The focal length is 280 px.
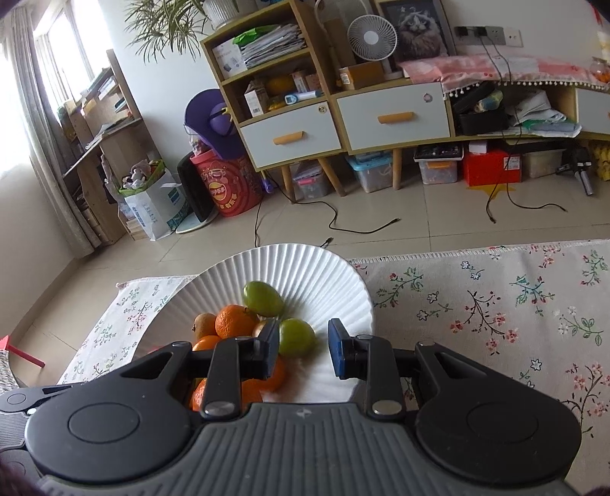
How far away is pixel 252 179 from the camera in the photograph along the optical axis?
1302mm

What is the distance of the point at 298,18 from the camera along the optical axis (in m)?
0.668

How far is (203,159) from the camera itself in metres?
1.173

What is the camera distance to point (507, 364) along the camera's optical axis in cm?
14.4

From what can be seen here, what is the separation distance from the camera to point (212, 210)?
139.7cm

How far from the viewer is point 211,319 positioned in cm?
22.7

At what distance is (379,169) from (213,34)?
82.5 centimetres

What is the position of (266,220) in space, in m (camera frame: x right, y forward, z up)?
(-0.150, 1.178, 0.161)

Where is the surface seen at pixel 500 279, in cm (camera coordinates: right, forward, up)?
(16.5, 19.5, -1.7)

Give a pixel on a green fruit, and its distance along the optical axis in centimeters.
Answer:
(297,337), 18.0 centimeters

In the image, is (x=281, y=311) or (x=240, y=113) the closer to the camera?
(x=281, y=311)

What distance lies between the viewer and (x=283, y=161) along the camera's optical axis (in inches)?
41.39

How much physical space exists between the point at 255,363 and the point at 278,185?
3.842ft

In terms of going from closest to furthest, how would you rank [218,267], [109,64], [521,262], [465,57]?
[521,262] < [218,267] < [465,57] < [109,64]

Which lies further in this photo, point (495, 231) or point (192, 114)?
point (192, 114)

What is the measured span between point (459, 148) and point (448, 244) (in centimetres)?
39.0

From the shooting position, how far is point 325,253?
0.742 feet

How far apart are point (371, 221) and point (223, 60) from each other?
32.34 inches

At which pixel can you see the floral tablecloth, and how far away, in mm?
(495, 305), 181 mm
